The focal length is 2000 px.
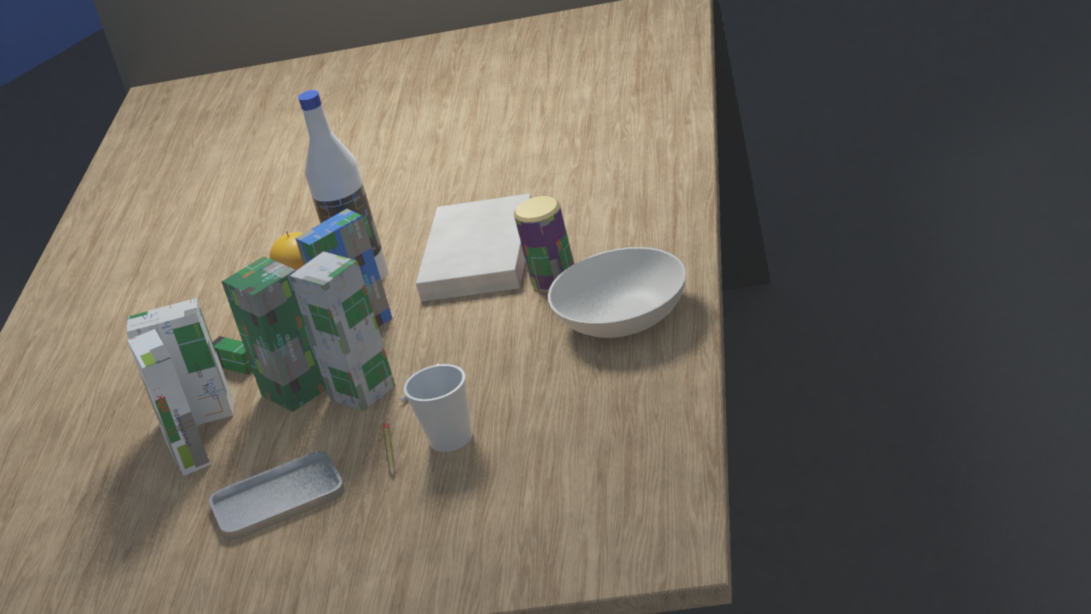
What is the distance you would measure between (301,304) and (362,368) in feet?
0.39

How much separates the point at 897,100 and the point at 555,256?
1.90 metres

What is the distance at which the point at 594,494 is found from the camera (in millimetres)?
2384

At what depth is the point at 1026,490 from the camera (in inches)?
126.96

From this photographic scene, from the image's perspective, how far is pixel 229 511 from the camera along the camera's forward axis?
2512 millimetres

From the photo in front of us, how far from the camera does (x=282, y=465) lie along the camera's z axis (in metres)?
2.56

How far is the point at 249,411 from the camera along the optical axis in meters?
2.71

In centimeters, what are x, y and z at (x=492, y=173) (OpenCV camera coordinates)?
(-8.4, -21.0, 315.3)

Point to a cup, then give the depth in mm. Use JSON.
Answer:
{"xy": [441, 406], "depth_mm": 2478}

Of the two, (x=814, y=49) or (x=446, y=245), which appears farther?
(x=814, y=49)

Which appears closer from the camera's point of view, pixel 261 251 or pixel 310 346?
pixel 310 346

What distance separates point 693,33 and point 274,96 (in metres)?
0.77

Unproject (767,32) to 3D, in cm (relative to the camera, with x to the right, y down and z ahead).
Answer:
(54.5, -67.3, 490.9)

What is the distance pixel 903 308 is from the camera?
3.75 m

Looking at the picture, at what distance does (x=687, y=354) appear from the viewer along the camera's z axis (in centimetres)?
259.6

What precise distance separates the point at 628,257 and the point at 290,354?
48.3 cm

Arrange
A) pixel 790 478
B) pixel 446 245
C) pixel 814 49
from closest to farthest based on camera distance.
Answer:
pixel 446 245
pixel 790 478
pixel 814 49

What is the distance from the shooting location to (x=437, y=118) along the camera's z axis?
3.37 meters
